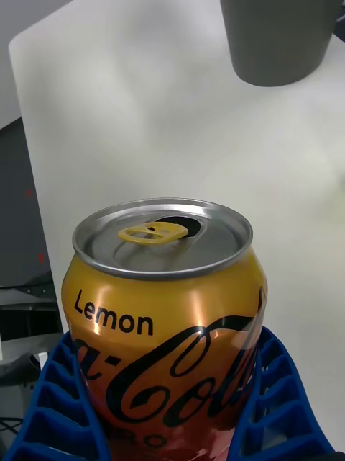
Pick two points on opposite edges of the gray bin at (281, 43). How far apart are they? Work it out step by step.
True size ≈ 15.9 cm
Edges: (228, 43), (328, 43)
Apparent size = 328 − 228 = 100 px
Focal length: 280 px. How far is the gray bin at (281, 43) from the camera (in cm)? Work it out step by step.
Depth = focal length × true size / apparent size = 280 × 15.9 / 100 = 44.5 cm
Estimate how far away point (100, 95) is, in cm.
61.3
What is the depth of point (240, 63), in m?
0.483
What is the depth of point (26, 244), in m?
1.716
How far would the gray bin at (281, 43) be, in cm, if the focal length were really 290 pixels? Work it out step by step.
Depth = focal length × true size / apparent size = 290 × 15.9 / 100 = 46.1 cm
